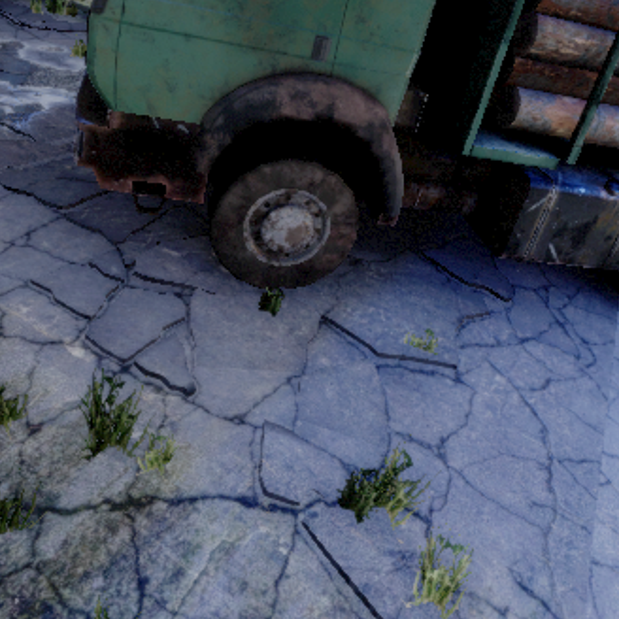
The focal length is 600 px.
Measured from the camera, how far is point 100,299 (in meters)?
4.69

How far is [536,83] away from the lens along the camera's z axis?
4567 millimetres

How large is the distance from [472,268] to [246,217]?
279cm

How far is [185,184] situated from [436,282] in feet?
9.26

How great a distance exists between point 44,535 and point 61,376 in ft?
3.61

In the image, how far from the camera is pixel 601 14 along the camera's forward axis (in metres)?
4.26

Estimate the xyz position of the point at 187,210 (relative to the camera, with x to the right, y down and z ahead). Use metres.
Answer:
(-1.26, -1.07, 6.20)

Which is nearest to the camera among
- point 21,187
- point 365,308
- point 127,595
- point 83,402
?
point 127,595

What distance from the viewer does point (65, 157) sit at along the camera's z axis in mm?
6546

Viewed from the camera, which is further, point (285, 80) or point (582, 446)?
point (582, 446)

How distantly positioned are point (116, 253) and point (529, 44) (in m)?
3.76

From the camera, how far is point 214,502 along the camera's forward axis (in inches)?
141

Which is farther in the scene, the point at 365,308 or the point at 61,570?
the point at 365,308

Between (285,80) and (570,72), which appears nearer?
(285,80)

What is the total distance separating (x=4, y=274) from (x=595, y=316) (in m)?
5.57

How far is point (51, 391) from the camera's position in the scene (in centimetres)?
393

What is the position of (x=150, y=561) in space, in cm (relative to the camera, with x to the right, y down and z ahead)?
(-78, 119, 324)

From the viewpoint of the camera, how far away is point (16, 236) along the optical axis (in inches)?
203

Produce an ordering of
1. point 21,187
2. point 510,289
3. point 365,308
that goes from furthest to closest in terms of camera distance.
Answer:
point 510,289 > point 21,187 > point 365,308

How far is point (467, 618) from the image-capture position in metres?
3.39

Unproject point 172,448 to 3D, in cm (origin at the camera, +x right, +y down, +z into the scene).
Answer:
(-77, 75, 365)

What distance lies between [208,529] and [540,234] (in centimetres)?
365

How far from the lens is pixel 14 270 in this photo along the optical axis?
15.7ft
